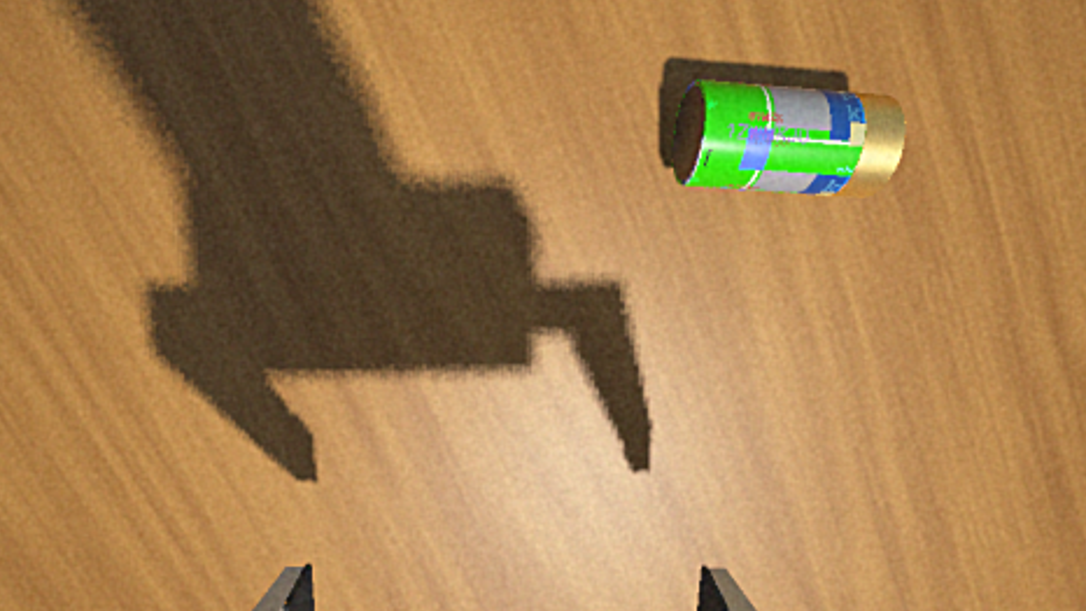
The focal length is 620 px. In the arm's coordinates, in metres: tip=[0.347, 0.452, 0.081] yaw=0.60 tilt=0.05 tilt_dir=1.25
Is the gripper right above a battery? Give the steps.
Battery: pixel (786, 138)
Going straight down, the gripper lands at: (503, 509)
Gap right in the image ≈ 0.066 m
Gap up in the image ≈ 0.110 m
Image right, in the arm's axes = (cos(yaw), sin(yaw)) = (cos(0.60), sin(0.60)) = (0.825, 0.565)
Image up, in the arm's axes = (-sin(yaw), cos(yaw)) = (-0.565, 0.825)
Move = gap right × image right + gap up × image up = 0.066 × (0.825, 0.565) + 0.110 × (-0.565, 0.825) = (-0.008, 0.128) m
Goal = tip + move = (0.347, 0.452) + (-0.008, 0.128) = (0.339, 0.580) m
Distance to move = √((-0.008)² + 0.128²) = 0.128 m
Lined up (within 0.02 m)? 0.128 ≥ 0.02, so no
